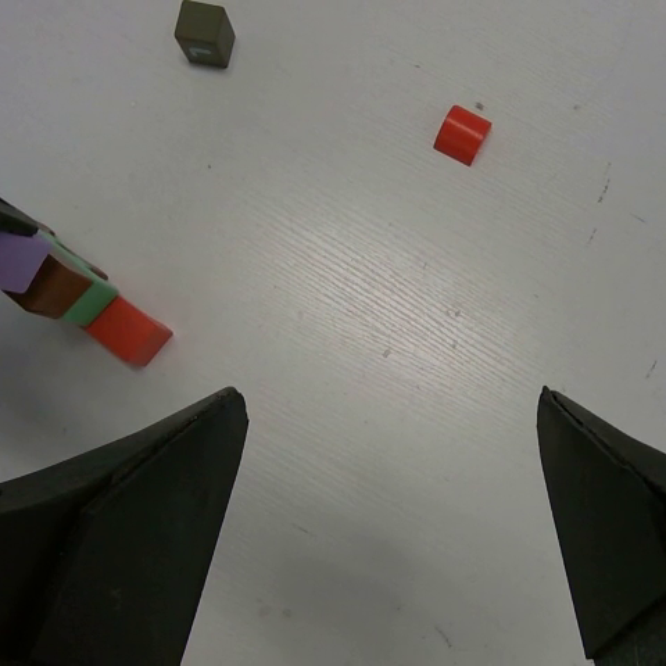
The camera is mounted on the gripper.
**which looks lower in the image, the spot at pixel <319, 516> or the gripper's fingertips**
The spot at pixel <319, 516>

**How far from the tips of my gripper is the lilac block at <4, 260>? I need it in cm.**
~22 cm

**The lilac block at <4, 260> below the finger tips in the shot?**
No

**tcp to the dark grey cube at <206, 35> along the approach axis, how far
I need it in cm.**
~31 cm

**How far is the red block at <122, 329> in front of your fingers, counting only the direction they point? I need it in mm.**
~138 mm

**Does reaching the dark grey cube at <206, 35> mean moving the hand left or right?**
Left

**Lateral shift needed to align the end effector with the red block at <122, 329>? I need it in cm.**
Left: 18 cm

